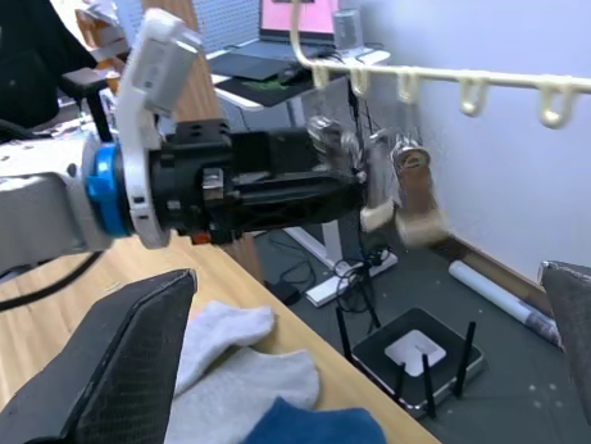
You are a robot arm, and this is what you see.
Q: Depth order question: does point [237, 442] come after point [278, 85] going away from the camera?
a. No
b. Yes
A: a. No
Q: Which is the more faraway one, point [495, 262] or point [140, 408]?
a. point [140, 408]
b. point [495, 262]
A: b. point [495, 262]
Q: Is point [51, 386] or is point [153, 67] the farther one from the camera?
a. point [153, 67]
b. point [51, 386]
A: a. point [153, 67]
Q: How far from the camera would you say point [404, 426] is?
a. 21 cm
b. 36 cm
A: b. 36 cm
